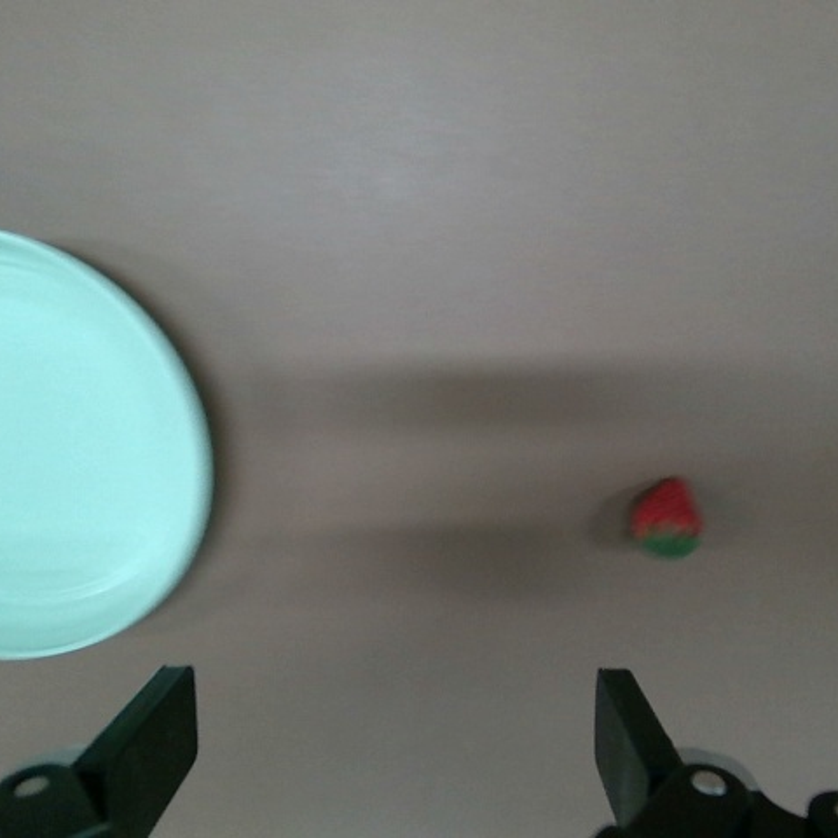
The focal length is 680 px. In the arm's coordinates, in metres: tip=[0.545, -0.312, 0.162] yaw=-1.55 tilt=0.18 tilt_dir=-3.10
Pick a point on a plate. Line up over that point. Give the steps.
Plate: at (16, 439)
Where the gripper would land: (416, 464)
Gap right in the image ≈ -0.190 m
Gap up in the image ≈ 0.017 m
Image right, in the arm's axes = (cos(yaw), sin(yaw)) = (cos(-1.55), sin(-1.55)) = (0.021, -1.000)
Image up, in the arm's axes = (-sin(yaw), cos(yaw)) = (1.000, 0.021)
Move = gap right · image right + gap up · image up = -0.190 · (0.021, -1.000) + 0.017 · (1.000, 0.021) = (0.013, 0.190) m
New position = tip + move = (0.545, -0.312) + (0.013, 0.190) = (0.558, -0.122) m
Length of the move = √(0.013² + 0.190²) = 0.190 m
Lined up already (within 0.02 m)? 0.190 ≥ 0.02, so no
